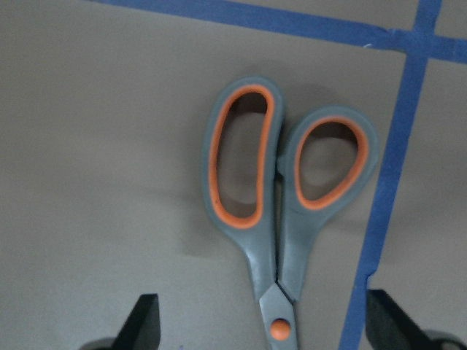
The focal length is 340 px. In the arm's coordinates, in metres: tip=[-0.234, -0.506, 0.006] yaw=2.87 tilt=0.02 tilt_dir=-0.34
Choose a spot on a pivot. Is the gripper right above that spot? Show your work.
Pivot: at (280, 329)
Spot straight below the gripper: (259, 294)
Gap right in the image ≈ 0.011 m
Gap up in the image ≈ -0.020 m
Image right, in the arm's axes = (cos(yaw), sin(yaw)) = (cos(2.87), sin(2.87)) = (-0.963, 0.268)
Image up, in the arm's axes = (-sin(yaw), cos(yaw)) = (-0.268, -0.963)
Move = gap right × image right + gap up × image up = 0.011 × (-0.963, 0.268) + (-0.020) × (-0.268, -0.963) = (-0.005, 0.022) m
Target = tip + move = (-0.234, -0.506) + (-0.005, 0.022) = (-0.239, -0.484) m
Distance to move = √((-0.005)² + 0.022²) = 0.023 m
Lined up (within 0.02 m)? 0.023 ≥ 0.02, so no
